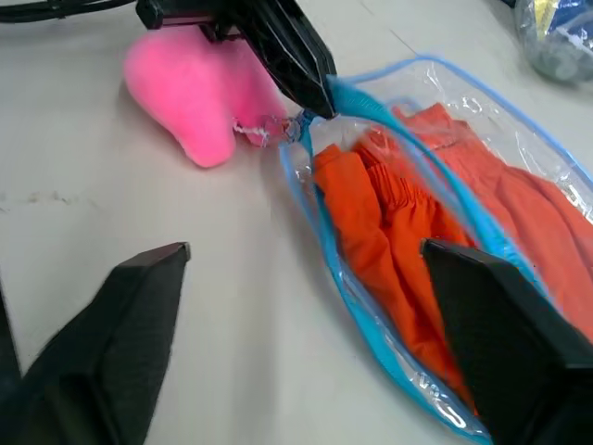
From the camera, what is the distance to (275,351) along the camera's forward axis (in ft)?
0.62

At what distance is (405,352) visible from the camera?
7.49 inches

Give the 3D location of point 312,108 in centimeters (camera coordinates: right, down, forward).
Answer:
(1.1, -6.1, 19.6)

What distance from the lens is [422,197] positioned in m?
0.21

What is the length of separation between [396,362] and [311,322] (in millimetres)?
48

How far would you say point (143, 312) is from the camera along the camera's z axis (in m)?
0.07

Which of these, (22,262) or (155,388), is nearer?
(155,388)

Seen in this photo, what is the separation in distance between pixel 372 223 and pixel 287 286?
60 millimetres

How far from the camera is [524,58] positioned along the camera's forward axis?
47.8 centimetres

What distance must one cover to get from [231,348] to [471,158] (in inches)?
8.69

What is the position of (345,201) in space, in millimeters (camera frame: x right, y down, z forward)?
(30, -12, 208)

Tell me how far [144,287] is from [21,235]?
0.15m

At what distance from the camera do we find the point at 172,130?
0.21 metres

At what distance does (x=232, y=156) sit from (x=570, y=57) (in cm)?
43.7

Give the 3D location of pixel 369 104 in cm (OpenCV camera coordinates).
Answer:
(3.9, -6.0, 18.5)

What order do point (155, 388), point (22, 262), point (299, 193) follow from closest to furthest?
point (155, 388) → point (22, 262) → point (299, 193)

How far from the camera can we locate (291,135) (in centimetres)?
23.4

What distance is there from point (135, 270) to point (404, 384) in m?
0.16

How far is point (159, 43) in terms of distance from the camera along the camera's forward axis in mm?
192

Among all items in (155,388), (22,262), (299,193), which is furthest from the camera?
(299,193)

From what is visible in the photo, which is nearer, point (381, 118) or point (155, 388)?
point (155, 388)

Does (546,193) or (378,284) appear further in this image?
(546,193)

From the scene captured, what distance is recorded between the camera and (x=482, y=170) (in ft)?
0.90
